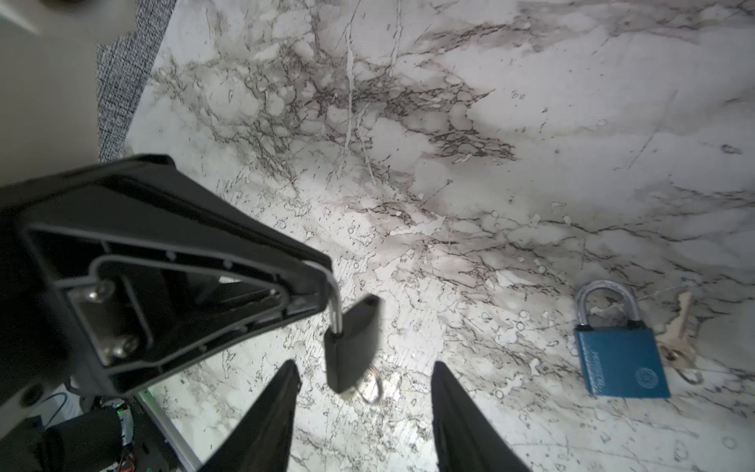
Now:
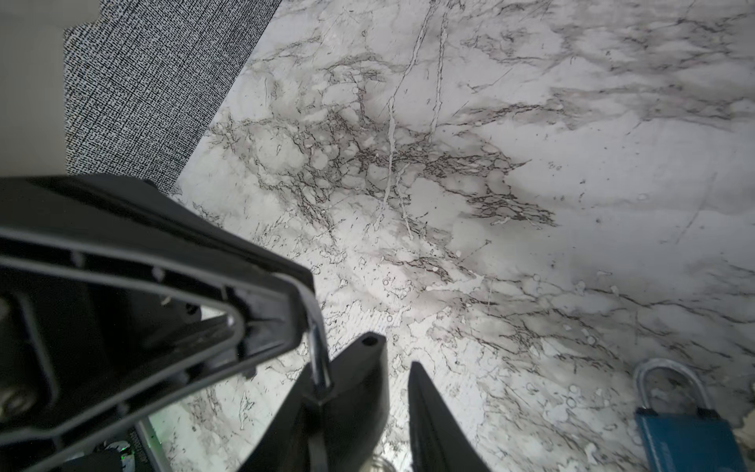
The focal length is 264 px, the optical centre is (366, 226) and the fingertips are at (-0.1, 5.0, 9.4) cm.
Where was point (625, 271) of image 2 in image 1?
[578, 201]
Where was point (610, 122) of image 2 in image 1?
[577, 41]
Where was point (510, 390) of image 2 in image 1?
[467, 320]
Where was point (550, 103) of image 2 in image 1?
[517, 21]
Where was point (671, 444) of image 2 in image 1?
[601, 353]
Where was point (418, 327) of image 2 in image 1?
[383, 271]
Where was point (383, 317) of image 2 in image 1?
[350, 264]
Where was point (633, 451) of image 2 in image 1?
[570, 361]
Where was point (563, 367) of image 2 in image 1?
[515, 296]
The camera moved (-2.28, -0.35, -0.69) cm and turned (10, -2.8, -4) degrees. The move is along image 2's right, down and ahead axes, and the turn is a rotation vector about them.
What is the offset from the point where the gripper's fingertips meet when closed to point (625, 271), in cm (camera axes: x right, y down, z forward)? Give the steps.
Same point in image 1: (578, 201)
Lens distortion: small
Corrected for the turn = (578, 201) rotated by (-10, 2.8, 4) degrees = (601, 263)
Disparity in x = 601 - 625 = -24 px
Pixels from centre = 601 - 366 = 235 px
Depth = (focal length × move right - pixels from centre × move ahead) / disparity = (264 × (-2.28) - 235 × (-0.69)) / (-24) = (-601.92 - (-162.15)) / (-24) = -439.77 / (-24) = 18.3 cm
Right of the camera ≈ 18.1 cm
Down from the camera ≈ 3.0 cm
Offset = (right, down, depth) - fingertips = (18.1, 3.0, 18.3) - (-0.1, 5.0, 9.4) = (18.2, -2.0, 8.9) cm
If I closed now, would that point be between the fingertips? no
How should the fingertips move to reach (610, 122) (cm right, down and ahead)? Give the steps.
Same point in image 1: (577, 41)
Lens distortion: small
Corrected for the turn = (577, 41) rotated by (-10, 2.8, 4) degrees = (588, 111)
Disparity in x = 588 - 610 = -22 px
Pixels from centre = 588 - 366 = 222 px
Depth = (focal length × move right - pixels from centre × move ahead) / disparity = (264 × (-2.28) - 222 × (-0.69)) / (-22) = (-601.92 - (-153.18)) / (-22) = -448.74 / (-22) = 20.4 cm
Right of the camera ≈ 19.0 cm
Down from the camera ≈ -7.5 cm
Offset = (right, down, depth) - fingertips = (19.0, -7.5, 20.4) - (-0.1, 5.0, 9.4) = (19.1, -12.5, 11.0) cm
If I closed now, would that point be between the fingertips? no
